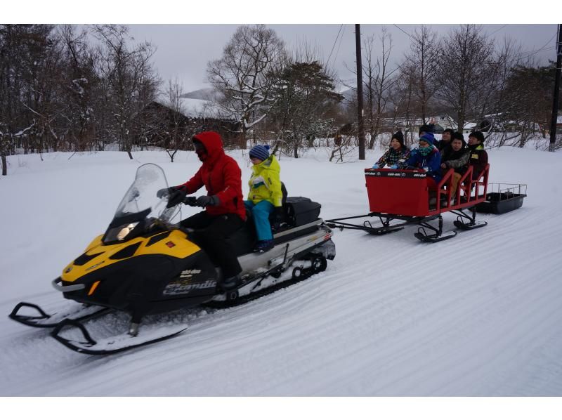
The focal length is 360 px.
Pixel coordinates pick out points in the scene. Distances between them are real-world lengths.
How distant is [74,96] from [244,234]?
60.7 feet

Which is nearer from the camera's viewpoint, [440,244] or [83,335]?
[83,335]

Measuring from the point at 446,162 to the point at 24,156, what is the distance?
42.8 feet

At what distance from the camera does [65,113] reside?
58.5 ft

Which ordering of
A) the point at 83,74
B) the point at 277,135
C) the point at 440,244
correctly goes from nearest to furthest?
the point at 440,244 < the point at 277,135 < the point at 83,74

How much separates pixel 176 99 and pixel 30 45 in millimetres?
7200

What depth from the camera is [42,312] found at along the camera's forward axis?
3121 mm

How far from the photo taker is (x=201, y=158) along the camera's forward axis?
362 centimetres

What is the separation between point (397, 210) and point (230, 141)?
38.1 ft

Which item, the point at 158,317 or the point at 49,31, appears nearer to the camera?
the point at 158,317

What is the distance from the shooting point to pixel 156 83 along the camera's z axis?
14820 mm

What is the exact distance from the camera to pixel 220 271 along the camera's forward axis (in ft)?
11.0

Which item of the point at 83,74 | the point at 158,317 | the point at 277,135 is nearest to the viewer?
the point at 158,317

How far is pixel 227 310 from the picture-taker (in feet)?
11.4

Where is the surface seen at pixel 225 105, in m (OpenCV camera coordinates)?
(-2.98, -5.64, 19.53)

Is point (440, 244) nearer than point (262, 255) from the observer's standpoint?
No

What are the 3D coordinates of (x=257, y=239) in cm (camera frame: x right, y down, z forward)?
(-24, 31, 370)

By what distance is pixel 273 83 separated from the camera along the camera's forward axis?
15.7 meters

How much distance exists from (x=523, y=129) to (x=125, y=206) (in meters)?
21.7

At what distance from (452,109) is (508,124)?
3430 millimetres

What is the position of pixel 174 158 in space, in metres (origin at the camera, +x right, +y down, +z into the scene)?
(-3.89, -1.89, 13.21)

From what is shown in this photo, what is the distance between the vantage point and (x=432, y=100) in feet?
59.8

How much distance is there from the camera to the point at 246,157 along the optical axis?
13070 millimetres
